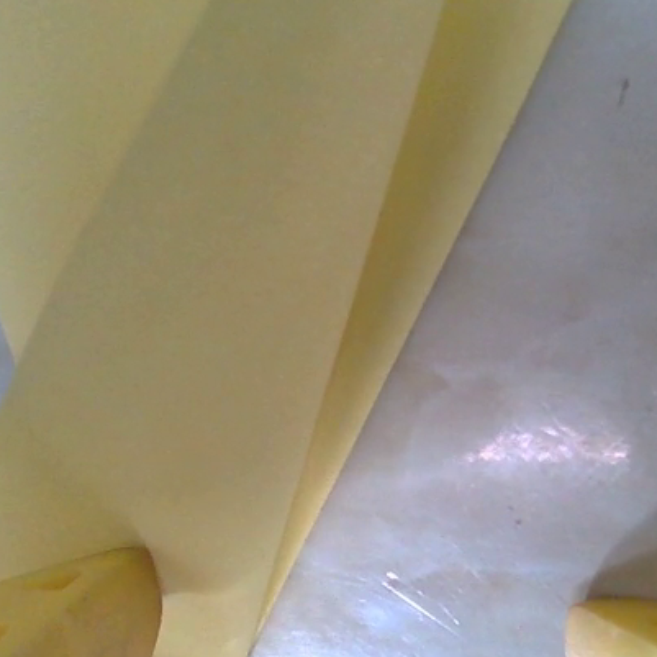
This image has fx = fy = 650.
forward reach from fingertips to the paper seen at (172, 420): 0.7 centimetres.
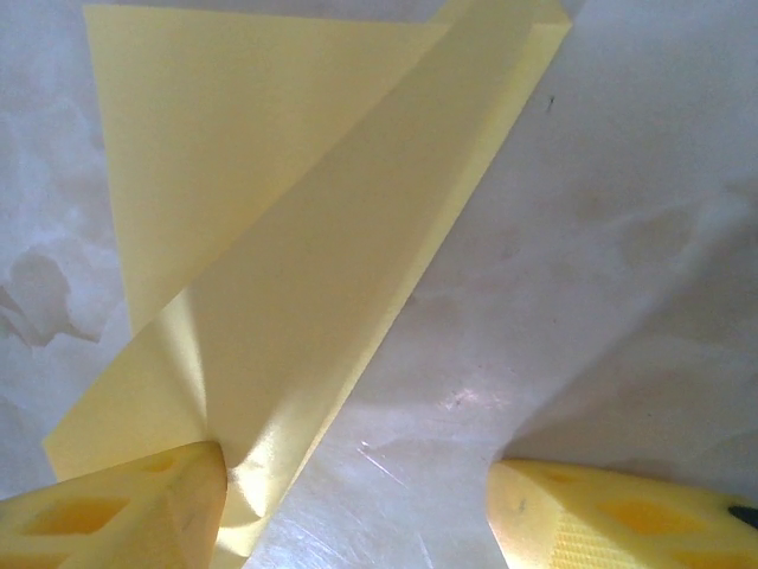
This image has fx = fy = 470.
forward reach from fingertips to the paper seen at (249, 362): 1.3 centimetres.
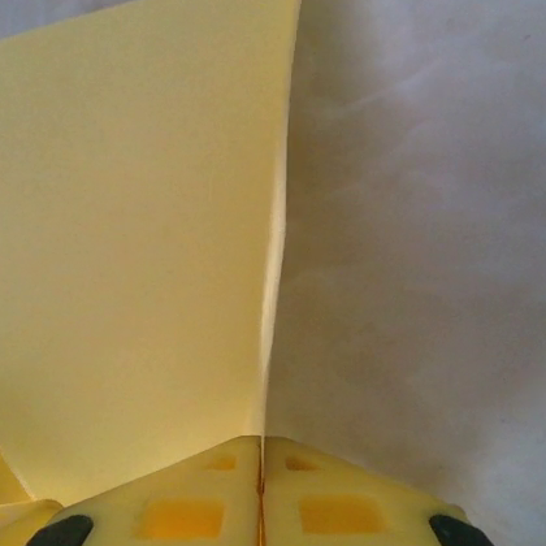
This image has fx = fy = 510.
forward reach from fingertips to the paper seen at (131, 368): 2.9 centimetres.
